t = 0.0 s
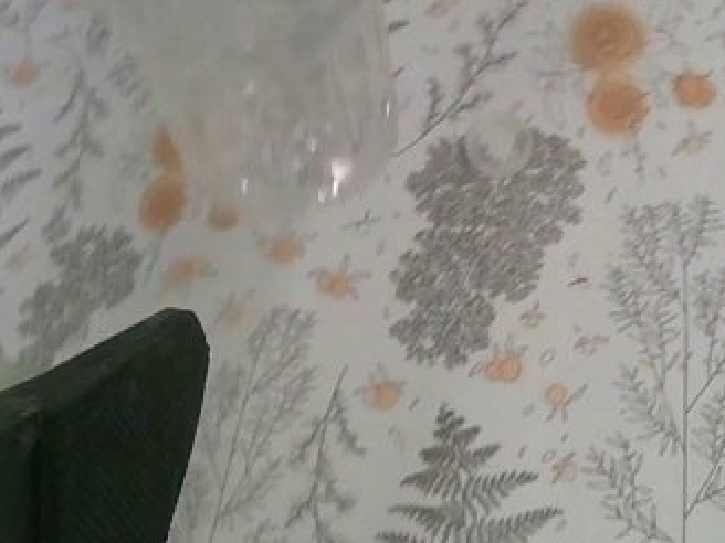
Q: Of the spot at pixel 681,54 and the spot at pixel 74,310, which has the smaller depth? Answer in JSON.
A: {"result": "spot at pixel 681,54"}
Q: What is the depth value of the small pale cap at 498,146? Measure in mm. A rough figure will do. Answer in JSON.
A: {"result_mm": 429}
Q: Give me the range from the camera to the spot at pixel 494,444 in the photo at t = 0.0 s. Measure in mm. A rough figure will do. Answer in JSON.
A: {"result_mm": 389}
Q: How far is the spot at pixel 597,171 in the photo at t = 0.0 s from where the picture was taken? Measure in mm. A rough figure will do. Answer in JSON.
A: {"result_mm": 411}
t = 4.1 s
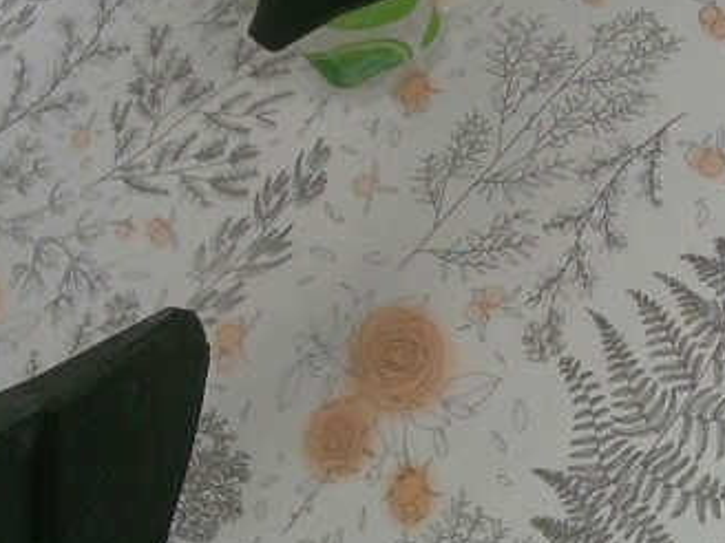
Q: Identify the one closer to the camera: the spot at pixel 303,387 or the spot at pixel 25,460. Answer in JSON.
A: {"result": "spot at pixel 25,460"}
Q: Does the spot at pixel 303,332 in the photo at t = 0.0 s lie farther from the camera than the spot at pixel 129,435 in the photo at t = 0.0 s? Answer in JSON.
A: {"result": true}
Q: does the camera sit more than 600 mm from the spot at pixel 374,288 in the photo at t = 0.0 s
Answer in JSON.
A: {"result": false}
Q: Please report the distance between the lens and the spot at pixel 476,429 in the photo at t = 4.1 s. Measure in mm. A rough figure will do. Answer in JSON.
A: {"result_mm": 355}
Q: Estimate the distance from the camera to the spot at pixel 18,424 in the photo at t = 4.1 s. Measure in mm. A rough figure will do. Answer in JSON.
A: {"result_mm": 99}
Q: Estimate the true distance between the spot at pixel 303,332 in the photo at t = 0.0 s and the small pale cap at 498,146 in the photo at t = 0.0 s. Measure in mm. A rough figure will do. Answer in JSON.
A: {"result_mm": 134}
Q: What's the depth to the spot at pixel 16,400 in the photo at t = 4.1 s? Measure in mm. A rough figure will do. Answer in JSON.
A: {"result_mm": 108}
